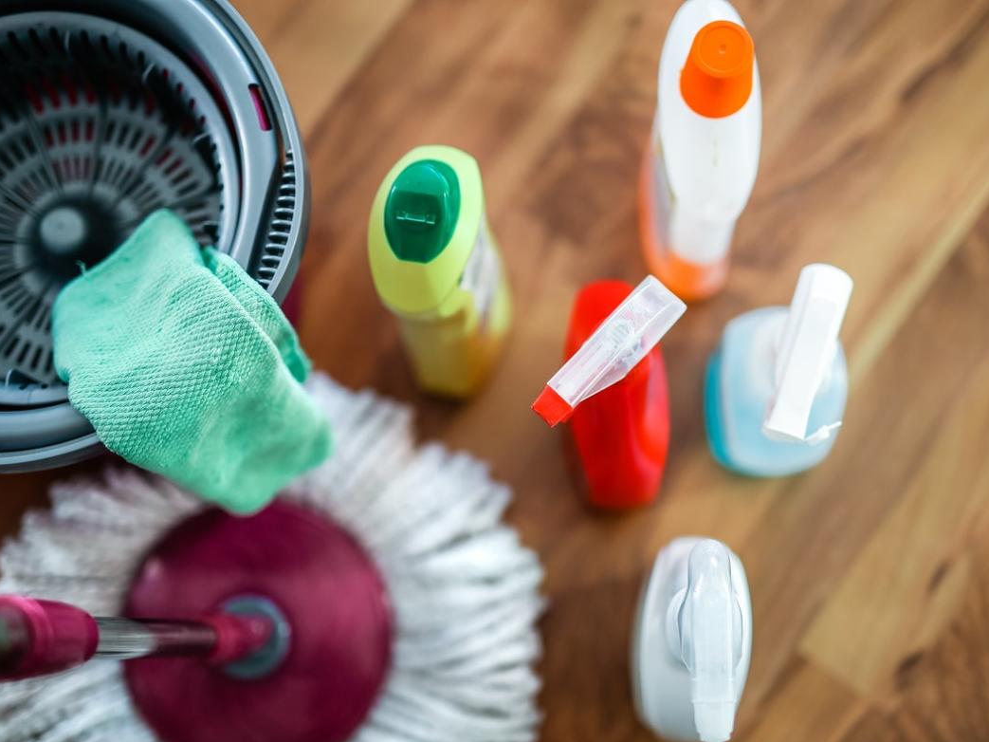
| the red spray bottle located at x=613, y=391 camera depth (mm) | 765 |
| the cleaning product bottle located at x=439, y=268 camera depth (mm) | 759 |
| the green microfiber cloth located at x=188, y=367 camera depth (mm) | 712 |
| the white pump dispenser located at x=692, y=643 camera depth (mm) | 749 |
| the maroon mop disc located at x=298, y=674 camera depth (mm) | 876 |
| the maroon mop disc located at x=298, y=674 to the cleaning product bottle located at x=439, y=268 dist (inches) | 11 |
